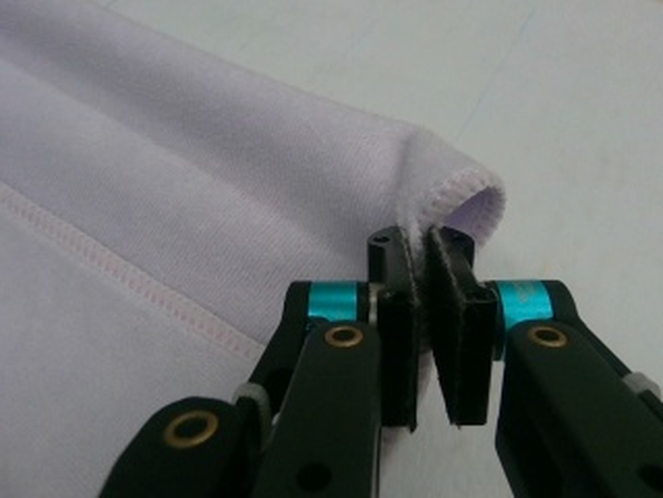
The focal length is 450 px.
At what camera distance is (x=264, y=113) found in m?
0.15

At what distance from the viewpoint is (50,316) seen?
0.495 ft

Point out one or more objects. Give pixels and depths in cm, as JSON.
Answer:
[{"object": "towel", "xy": [139, 177], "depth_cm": 17.1}]

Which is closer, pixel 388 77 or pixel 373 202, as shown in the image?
pixel 373 202

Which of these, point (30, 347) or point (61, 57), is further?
point (61, 57)

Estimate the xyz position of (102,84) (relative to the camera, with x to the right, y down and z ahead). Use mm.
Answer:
(-89, -65, 184)

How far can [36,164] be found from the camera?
183mm

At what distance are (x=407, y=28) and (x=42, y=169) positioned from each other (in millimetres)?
181

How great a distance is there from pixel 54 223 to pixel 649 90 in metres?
0.27

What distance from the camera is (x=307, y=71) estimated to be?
0.718 ft

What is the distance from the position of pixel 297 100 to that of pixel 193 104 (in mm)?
41

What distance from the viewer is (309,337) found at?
0.07 m

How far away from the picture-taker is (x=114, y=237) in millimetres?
167

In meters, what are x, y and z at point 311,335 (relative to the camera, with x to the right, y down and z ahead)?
(-0.003, 0.014, 0.072)

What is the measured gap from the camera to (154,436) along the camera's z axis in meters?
0.06

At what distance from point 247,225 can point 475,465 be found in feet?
0.34

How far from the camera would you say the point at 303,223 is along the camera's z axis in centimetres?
14.8

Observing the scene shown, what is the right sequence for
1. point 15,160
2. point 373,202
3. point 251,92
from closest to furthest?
point 373,202 → point 251,92 → point 15,160
